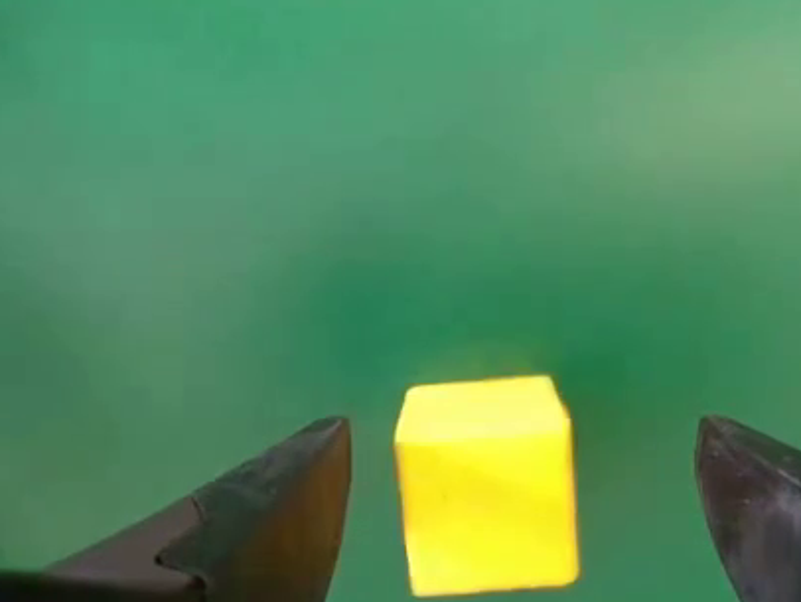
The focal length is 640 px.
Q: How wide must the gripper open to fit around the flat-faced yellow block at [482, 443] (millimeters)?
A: Around 31 millimeters, I'd say.
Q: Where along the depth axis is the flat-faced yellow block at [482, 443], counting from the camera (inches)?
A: Approximately 4.3 inches.
